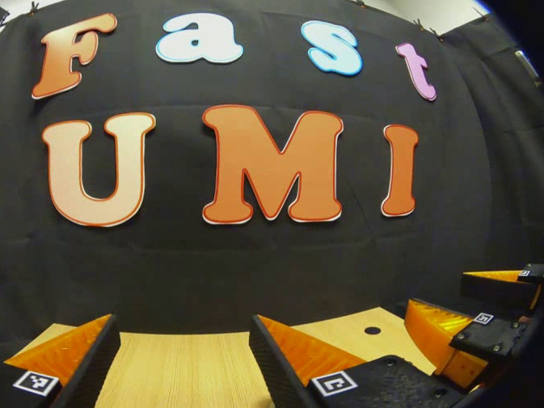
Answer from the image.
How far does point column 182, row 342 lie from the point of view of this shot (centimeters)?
60

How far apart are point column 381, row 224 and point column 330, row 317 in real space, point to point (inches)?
14

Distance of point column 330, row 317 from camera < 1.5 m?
Yes

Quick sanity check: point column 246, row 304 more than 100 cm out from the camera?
No

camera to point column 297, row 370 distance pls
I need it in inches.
4

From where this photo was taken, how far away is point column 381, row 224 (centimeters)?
77

